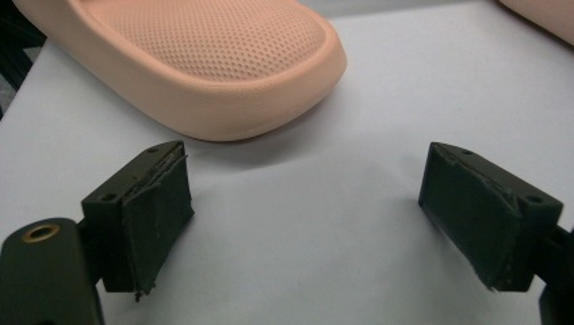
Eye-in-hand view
The estimated distance from the surface at 225,52 to the surface at 421,113 is 0.092 meters.
The direct distance between the surface at 0,153 and the surface at 535,249 works out to 0.180 meters.
In this photo, of the surface at 370,274 and the surface at 145,198, the more distant one is the surface at 370,274.
The camera is separated from the surface at 76,137 by 0.125 meters.
Taking the surface at 535,249 as the reference, the surface at 421,113 is farther away by 0.074 meters.
The vector from the surface at 145,198 to the surface at 370,274 has a length of 0.068 meters.
